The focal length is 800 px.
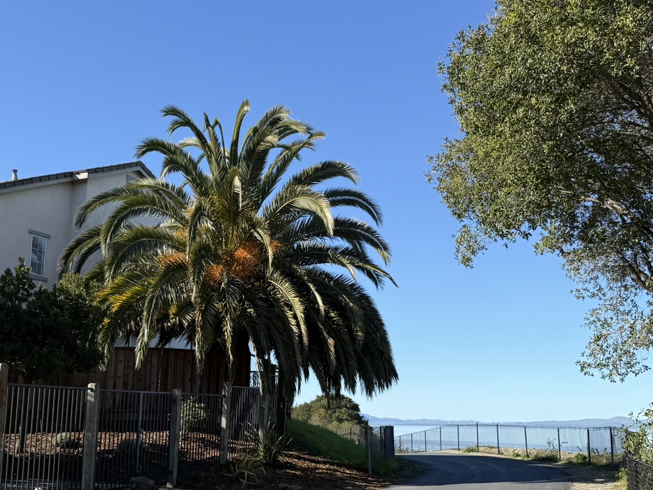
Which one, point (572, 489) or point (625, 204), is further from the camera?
point (572, 489)

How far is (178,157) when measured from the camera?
2065 cm

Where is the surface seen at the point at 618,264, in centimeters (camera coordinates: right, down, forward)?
(668, 45, 1810)

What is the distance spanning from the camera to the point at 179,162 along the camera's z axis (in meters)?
20.6

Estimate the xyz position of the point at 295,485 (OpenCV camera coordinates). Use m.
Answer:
(-0.71, 5.62, 18.51)

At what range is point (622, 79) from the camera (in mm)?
13087

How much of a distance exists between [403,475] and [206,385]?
6.77 meters

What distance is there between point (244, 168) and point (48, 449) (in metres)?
9.34

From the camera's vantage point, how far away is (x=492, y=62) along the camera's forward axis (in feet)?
44.2

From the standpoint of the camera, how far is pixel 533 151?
42.7ft

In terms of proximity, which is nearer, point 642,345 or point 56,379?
point 642,345

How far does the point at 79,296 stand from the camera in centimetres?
1851

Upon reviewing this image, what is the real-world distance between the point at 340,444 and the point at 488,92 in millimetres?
17037

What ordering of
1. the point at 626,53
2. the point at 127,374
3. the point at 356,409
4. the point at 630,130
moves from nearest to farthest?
the point at 626,53 → the point at 630,130 → the point at 127,374 → the point at 356,409

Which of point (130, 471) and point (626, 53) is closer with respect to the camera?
point (626, 53)

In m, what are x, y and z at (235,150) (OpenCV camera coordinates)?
(-2.35, -2.46, 21.14)

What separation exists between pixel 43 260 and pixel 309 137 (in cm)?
1180

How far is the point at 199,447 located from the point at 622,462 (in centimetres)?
1484

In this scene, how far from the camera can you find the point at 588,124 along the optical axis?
13.7 metres

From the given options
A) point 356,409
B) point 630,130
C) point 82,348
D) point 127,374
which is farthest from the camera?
point 356,409

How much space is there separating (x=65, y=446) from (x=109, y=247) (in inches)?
274

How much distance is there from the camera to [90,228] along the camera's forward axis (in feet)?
74.7

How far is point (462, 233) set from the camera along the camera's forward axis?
1822 centimetres
